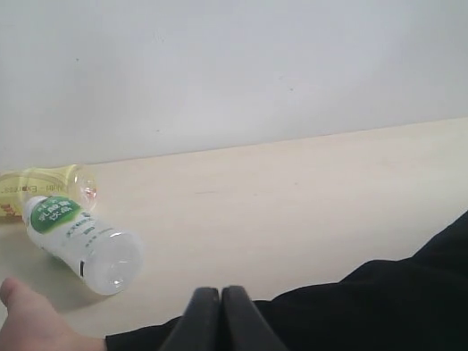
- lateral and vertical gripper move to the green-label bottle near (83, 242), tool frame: left by 12cm / down by 10cm
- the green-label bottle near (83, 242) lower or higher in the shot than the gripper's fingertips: higher
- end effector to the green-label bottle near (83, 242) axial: 25cm
